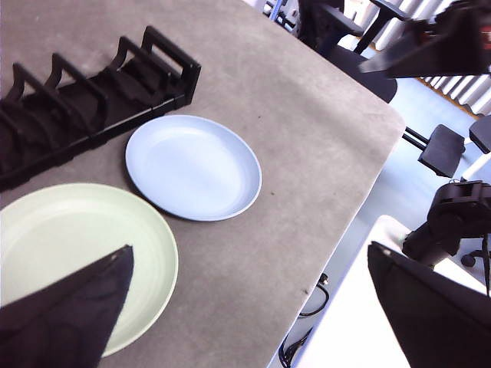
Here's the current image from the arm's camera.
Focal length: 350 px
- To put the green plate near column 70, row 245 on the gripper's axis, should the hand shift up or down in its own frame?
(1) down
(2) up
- 1
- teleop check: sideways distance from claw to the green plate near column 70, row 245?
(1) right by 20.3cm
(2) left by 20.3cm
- 2
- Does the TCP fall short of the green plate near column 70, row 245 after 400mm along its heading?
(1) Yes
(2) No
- 2
